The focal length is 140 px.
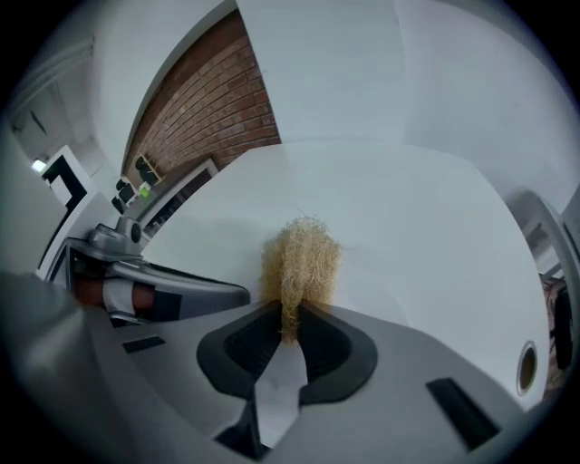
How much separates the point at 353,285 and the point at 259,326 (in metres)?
0.09

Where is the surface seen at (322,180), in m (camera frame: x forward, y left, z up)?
(0.234, -0.055, 0.092)

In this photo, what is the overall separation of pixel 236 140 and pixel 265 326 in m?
0.92

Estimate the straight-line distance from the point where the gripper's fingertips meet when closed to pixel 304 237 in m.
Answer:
0.05

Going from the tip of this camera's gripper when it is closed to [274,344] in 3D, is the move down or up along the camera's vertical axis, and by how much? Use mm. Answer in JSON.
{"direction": "down", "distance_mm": 32}

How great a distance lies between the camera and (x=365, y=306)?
0.331ft

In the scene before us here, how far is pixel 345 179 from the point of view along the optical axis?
22.1 centimetres

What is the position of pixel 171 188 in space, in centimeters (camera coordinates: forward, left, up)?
(65.3, 72.5, 26.1)

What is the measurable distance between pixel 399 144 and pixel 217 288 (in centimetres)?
50.0

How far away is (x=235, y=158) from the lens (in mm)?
811

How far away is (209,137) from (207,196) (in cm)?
76.3

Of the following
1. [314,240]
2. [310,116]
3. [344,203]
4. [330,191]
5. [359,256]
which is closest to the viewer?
[314,240]

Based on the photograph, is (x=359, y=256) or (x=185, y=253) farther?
(x=185, y=253)

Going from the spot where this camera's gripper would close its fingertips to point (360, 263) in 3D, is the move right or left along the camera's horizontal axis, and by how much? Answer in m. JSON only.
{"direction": "right", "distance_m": 0.075}

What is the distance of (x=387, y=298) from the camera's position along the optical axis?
0.325 feet

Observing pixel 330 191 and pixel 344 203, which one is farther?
pixel 330 191

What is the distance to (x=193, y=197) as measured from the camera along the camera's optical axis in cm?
33.2

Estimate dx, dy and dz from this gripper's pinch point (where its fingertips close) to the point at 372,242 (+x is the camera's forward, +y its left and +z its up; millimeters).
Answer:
(31, -95, 42)

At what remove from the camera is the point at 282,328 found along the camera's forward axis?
0.312 feet

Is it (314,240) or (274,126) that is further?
(274,126)

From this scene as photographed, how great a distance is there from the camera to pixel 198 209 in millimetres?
278

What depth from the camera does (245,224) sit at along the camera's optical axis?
20.5cm

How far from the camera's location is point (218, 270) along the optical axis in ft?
0.53

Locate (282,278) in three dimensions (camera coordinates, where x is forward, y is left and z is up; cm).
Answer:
(10.1, 0.7, -3.6)

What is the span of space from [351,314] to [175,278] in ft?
0.36

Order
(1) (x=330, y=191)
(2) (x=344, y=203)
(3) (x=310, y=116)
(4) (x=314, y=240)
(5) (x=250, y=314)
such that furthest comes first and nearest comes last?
(3) (x=310, y=116), (1) (x=330, y=191), (2) (x=344, y=203), (4) (x=314, y=240), (5) (x=250, y=314)

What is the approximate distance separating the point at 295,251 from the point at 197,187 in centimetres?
150.1
